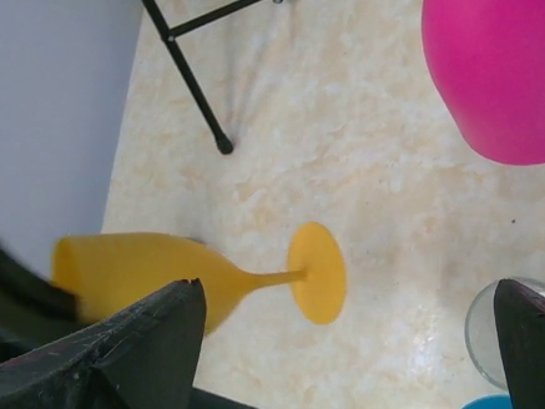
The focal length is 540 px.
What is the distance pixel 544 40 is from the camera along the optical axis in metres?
0.196

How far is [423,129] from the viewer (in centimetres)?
50.5

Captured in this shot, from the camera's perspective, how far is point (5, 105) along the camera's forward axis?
864 millimetres

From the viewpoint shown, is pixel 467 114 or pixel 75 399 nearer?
pixel 75 399

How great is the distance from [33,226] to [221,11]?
46.8 cm

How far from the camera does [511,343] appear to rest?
0.405 ft

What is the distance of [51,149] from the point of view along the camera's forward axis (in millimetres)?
909

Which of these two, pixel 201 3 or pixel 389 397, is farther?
pixel 201 3

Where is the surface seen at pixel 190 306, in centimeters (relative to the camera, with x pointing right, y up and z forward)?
(-2.0, -2.5, 13.8)

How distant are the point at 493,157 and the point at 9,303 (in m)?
0.233

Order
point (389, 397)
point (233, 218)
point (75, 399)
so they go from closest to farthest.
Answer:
point (75, 399) < point (389, 397) < point (233, 218)

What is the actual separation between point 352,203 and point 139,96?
48.4cm

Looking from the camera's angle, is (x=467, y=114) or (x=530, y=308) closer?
(x=530, y=308)

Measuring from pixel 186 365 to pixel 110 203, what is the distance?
0.791 m

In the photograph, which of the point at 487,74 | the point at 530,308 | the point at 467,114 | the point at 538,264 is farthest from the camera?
the point at 538,264

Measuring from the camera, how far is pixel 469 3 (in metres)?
0.192

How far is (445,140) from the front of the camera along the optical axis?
1.592 feet

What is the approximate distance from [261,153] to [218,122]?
0.337 feet

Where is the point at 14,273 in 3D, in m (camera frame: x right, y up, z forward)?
(-0.111, -0.030, 0.254)

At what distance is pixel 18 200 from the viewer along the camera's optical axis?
875 millimetres

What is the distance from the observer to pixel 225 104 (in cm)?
73.7

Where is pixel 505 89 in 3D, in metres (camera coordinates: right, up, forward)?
(0.097, 0.048, 0.213)

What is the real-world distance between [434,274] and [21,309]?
1.094 ft
